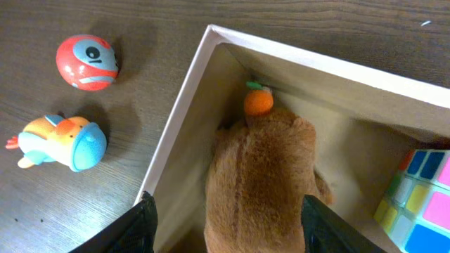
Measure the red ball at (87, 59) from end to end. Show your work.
Real size ≈ 5.7 cm
Endpoints: (87, 35), (87, 90)
Size in the image = 90 − 35 = 55 px
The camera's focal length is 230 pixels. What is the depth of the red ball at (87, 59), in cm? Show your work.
Distance = focal length × real size ÷ size in the image = 230 × 5.7 ÷ 55 = 23.8 cm
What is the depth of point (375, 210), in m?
0.166
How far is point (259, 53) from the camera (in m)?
0.112
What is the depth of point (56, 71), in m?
0.320
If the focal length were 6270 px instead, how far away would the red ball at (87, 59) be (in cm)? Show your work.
Distance = focal length × real size ÷ size in the image = 6270 × 5.7 ÷ 55 = 649.8 cm
